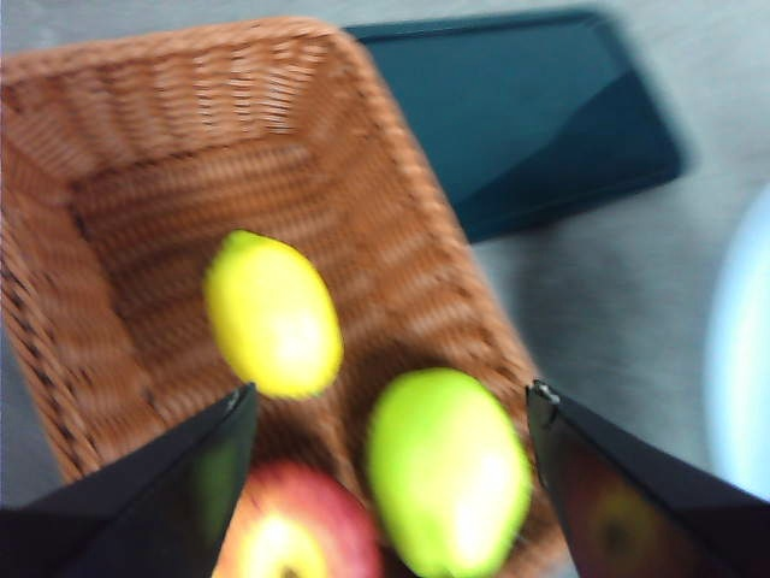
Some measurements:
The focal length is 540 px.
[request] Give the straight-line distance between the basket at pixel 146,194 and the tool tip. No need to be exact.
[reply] 22 cm
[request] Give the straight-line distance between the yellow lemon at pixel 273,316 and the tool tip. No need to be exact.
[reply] 12 cm
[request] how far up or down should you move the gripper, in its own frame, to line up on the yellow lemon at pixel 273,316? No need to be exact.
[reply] down 2 cm
